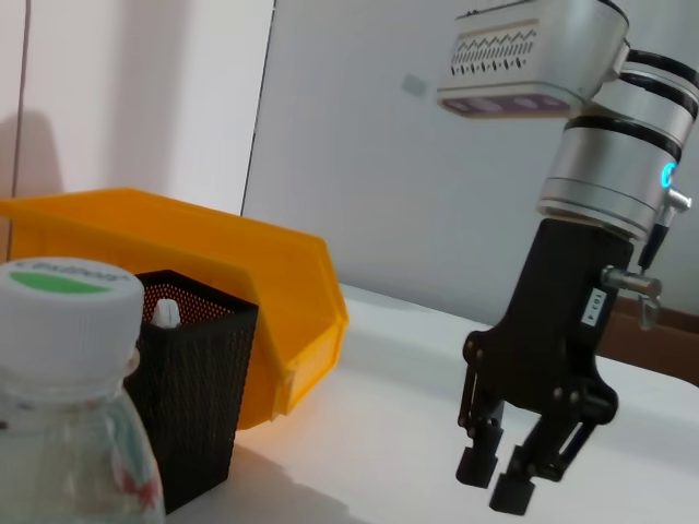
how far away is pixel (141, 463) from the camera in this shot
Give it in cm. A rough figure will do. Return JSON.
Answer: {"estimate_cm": 16}
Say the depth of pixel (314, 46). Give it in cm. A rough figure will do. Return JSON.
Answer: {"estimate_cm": 85}
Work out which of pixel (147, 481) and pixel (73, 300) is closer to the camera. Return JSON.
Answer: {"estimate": "pixel (73, 300)"}
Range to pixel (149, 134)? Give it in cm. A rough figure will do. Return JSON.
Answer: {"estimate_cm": 67}
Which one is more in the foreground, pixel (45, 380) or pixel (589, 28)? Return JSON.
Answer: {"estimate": "pixel (45, 380)"}
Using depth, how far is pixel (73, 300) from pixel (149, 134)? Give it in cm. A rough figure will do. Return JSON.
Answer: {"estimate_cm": 57}
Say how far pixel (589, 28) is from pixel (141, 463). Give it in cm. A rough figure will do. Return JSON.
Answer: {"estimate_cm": 23}
